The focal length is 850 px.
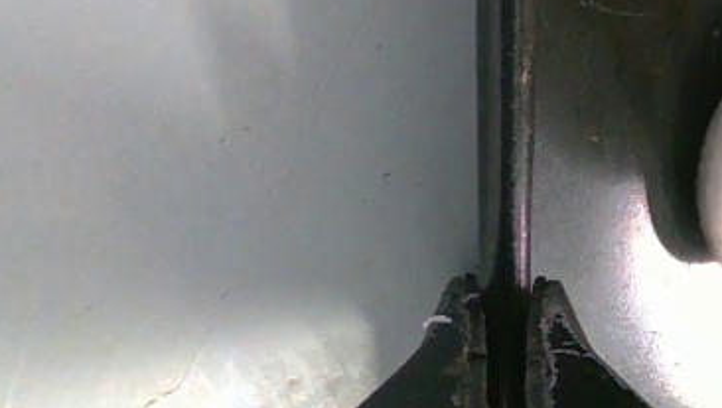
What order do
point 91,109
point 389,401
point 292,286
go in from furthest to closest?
point 292,286, point 91,109, point 389,401

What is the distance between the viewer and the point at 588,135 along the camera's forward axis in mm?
143

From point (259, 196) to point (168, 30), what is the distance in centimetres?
2.7

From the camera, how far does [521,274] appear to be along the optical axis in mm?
133

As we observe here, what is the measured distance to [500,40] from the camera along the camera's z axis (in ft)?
0.406

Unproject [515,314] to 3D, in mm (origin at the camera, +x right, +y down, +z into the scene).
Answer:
(23, 16, 122)

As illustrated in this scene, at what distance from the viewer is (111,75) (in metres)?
0.112

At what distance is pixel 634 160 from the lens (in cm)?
15.0

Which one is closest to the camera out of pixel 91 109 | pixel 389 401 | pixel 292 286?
pixel 389 401

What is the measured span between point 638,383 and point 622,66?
0.235 ft

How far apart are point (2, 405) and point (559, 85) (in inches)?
3.63

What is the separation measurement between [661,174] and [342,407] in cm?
7.2

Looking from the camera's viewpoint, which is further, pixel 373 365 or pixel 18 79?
pixel 373 365

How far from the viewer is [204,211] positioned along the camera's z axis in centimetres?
12.4

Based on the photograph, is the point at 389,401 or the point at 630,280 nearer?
the point at 389,401

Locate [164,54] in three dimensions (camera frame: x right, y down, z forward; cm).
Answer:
(-2.4, -1.9, 11.4)

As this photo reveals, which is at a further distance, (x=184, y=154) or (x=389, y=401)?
(x=184, y=154)

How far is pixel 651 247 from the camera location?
6.33 inches

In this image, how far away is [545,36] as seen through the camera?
0.431 ft

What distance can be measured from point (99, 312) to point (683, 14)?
105 mm

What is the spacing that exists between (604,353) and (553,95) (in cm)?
5.9

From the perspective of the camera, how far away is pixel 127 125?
11.5cm

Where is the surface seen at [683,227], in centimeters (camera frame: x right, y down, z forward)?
(6.5, 0.5, 16.3)
